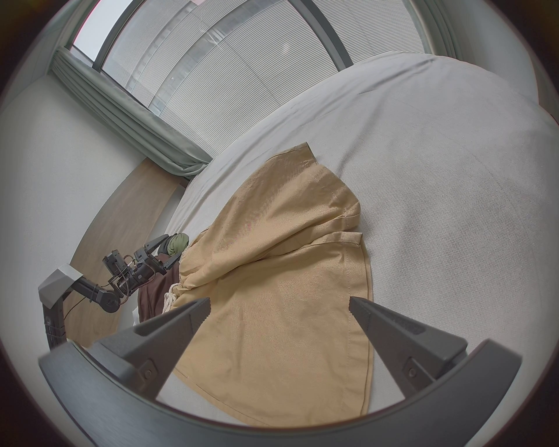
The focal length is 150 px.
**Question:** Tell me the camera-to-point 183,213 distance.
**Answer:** 78.5cm

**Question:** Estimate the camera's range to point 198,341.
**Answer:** 22.2cm

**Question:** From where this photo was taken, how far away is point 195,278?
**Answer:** 25.7cm

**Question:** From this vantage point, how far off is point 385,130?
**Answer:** 21.4cm

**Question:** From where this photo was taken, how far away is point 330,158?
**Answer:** 26.2cm

